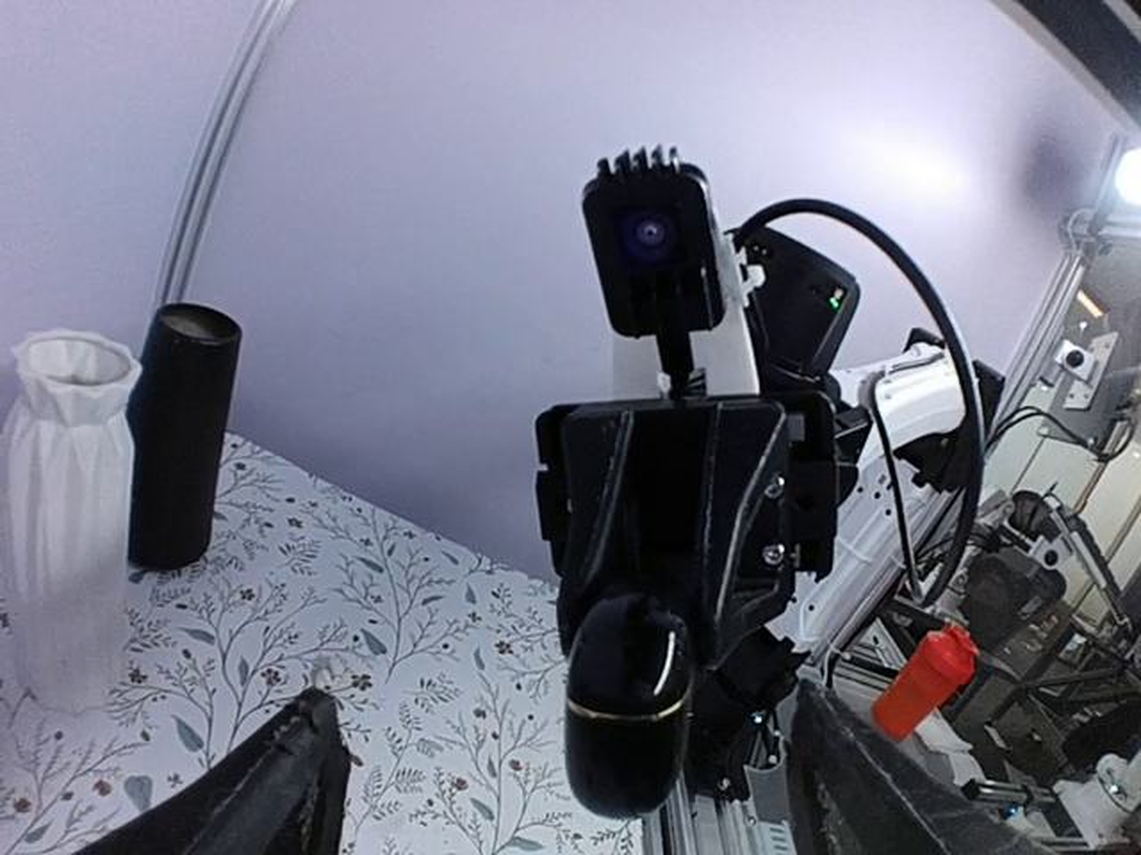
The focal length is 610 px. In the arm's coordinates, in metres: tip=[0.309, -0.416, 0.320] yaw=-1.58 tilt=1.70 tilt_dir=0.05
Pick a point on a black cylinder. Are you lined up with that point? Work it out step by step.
Black cylinder: pixel (180, 401)
Going straight down, the gripper lands at: (566, 726)
Offset right in the image ≈ -0.242 m
Offset up in the image ≈ 0.291 m
Image right, in the arm's axes = (cos(yaw), sin(yaw)) = (cos(-1.58), sin(-1.58)) = (-0.009, -1.000)
Image up, in the arm's axes = (-sin(yaw), cos(yaw)) = (1.000, -0.009)
Move = offset right · image right + offset up · image up = -0.242 · (-0.009, -1.000) + 0.291 · (1.000, -0.009) = (0.293, 0.239) m
Goal = tip + move = (0.309, -0.416) + (0.293, 0.239) = (0.602, -0.177) m
Distance to move = √(0.293² + 0.239²) = 0.378 m
Lined up (within 0.02 m)? 0.378 ≥ 0.02, so no
